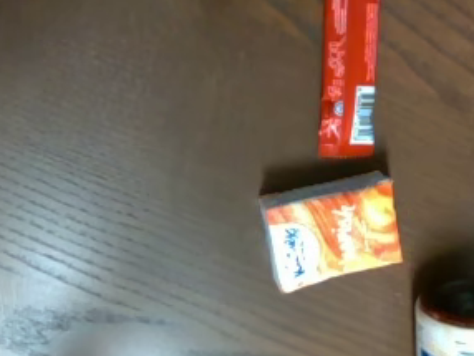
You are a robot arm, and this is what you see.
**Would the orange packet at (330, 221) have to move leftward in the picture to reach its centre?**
Yes.

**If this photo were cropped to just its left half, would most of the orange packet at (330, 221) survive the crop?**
No.

